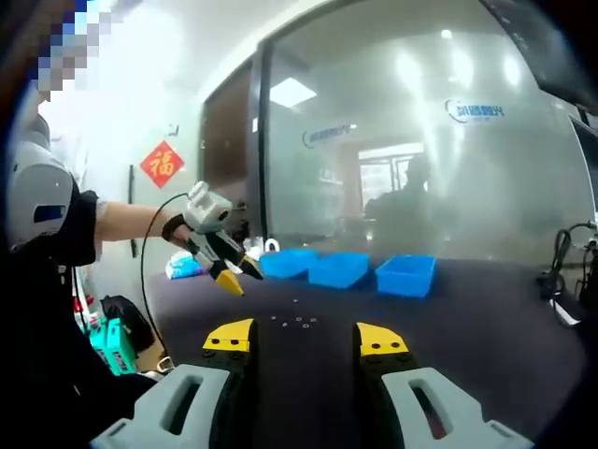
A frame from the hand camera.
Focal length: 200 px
1. Which lies at a shorter distance from the camera: the hardware at 298,319 or the bins at 338,269?
The hardware.
2. Is the distance from the camera to pixel 263,63 greater than the distance to pixel 266,325?
Yes.
3. Which is the more faraway one, pixel 419,232 or pixel 237,341?
Pixel 419,232.
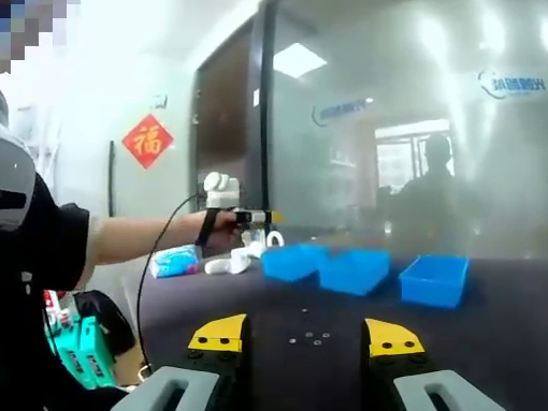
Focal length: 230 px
4. Which lies at a shorter distance from the camera: the blue-white packet at 175,262 or pixel 261,164?
The blue-white packet at 175,262.
5. Is the distance from the camera to pixel 404,249 greater than the distance to pixel 132,190?
No.
6. Which is the more faraway one, pixel 171,357 or pixel 224,197?
Pixel 224,197.
